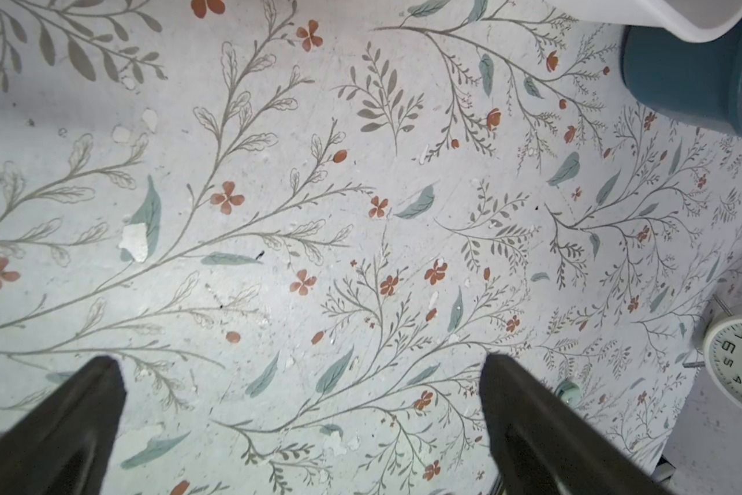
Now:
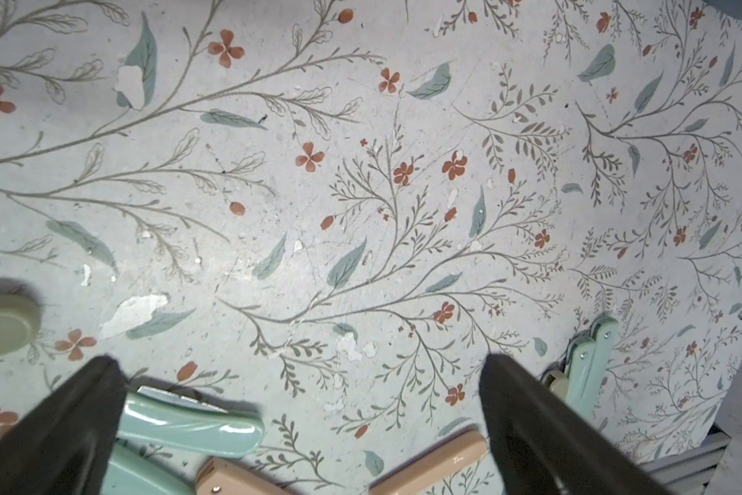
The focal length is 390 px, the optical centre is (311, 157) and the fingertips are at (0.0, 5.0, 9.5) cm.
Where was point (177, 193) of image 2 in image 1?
[176, 331]
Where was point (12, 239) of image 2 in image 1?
[11, 395]
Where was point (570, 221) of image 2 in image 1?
[538, 305]
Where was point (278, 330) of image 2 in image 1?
[268, 439]
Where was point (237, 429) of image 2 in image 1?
out of view
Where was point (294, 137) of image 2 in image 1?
[289, 267]
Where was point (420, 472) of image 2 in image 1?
out of view
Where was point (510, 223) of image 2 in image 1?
[485, 314]
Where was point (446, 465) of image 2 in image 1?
out of view
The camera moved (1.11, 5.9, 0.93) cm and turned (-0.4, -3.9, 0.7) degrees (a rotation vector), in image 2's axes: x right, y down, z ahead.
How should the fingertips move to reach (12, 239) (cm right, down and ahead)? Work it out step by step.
In image 1: (11, 395)
Lens distortion: small
Without the rotation = (11, 395) rotated by (0.4, 3.9, -0.7) degrees = (55, 383)
Disparity in y = 383 - 239 = 144 px
Pixels from centre = 383 - 157 = 226 px
Depth = (focal length * move down - pixels from centre * move ahead) / disparity = (390 * 5.9 - 226 * 0.93) / 144 = (2301 - 210.18) / 144 = 2090.82 / 144 = 14.5 cm
Right of the camera ~ -11.1 cm
Down from the camera ~ 2.8 cm
From the fingertips = (right, down, depth) - fingertips = (-11.1, 2.8, 14.5) - (0.0, 5.0, 9.5) = (-11.1, -2.2, 5.0) cm
Between the fingers? no
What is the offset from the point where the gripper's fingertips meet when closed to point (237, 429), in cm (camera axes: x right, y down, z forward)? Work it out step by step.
In image 1: out of view, so can't triangulate
Depth by eye ~ 21.0 cm
Right of the camera ~ -3.9 cm
Down from the camera ~ 13.8 cm
From the fingertips = (right, down, depth) - fingertips = (-3.9, 13.8, 21.0) - (0.0, 5.0, 9.5) = (-3.9, 8.8, 11.5) cm
Between the fingers? no
